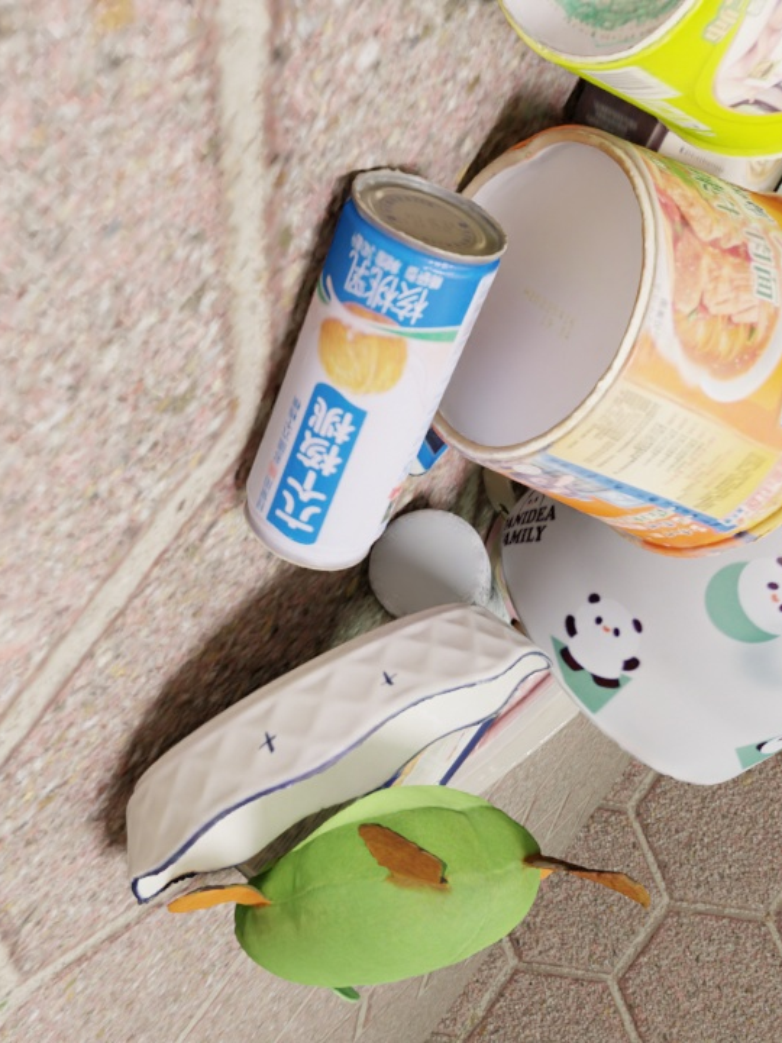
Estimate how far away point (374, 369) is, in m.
0.430
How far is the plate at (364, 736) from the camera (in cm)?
59.4
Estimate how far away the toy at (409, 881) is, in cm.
66.0
